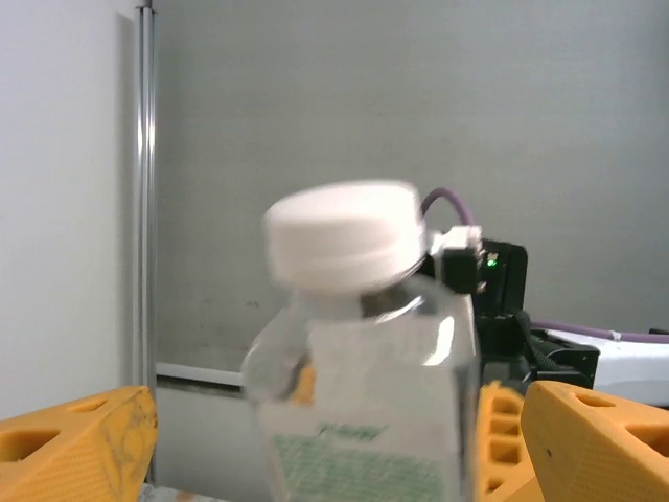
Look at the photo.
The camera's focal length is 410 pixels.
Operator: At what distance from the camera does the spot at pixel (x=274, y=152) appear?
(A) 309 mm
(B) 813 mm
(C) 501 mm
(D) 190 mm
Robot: B
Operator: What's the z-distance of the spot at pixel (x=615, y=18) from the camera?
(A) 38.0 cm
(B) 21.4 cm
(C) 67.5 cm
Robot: C
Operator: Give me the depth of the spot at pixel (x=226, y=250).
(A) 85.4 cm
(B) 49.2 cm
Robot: A
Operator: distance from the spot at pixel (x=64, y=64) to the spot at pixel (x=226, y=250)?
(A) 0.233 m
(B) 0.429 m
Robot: B
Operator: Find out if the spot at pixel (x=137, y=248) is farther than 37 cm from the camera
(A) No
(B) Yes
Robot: B
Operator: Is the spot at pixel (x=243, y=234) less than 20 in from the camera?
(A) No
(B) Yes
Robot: A
